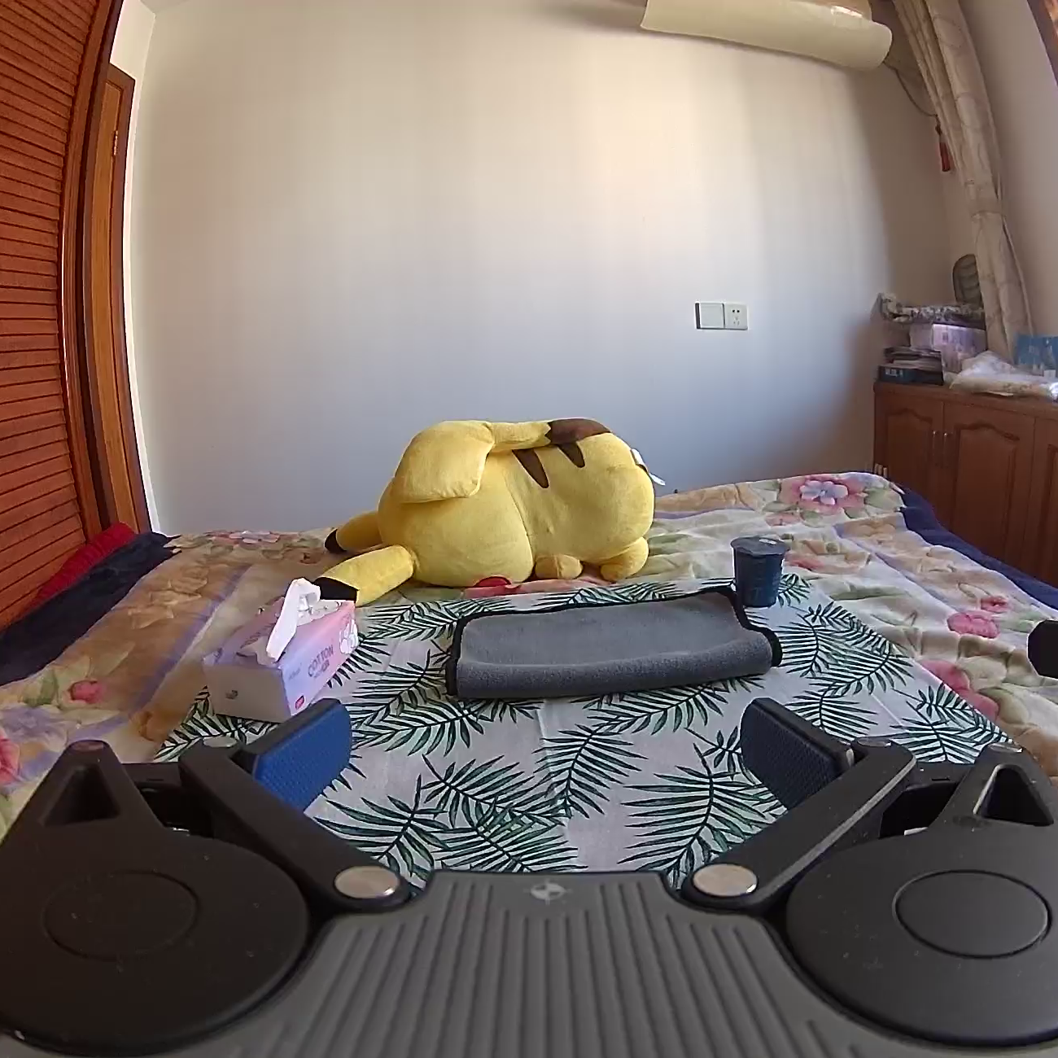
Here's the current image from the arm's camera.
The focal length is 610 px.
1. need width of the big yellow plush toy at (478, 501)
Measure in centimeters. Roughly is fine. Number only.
21
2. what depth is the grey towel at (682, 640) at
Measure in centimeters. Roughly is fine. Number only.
55
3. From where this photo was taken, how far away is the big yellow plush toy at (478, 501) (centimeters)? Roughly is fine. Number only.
78
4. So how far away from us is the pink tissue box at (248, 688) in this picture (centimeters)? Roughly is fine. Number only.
45
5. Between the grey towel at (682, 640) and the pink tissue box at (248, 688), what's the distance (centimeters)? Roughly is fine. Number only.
39
